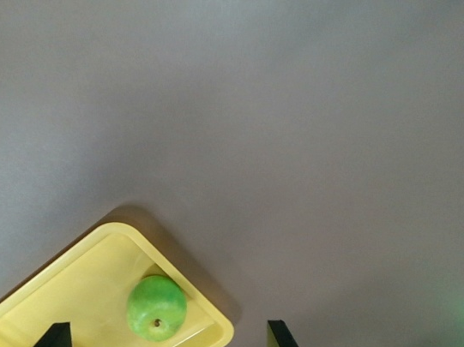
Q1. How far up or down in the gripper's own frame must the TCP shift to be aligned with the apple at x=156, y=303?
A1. Move the gripper 3.5in down.

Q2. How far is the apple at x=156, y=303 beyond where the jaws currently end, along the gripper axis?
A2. 9.4in.

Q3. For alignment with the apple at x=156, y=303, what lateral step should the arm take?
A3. Close to 1.2in left.

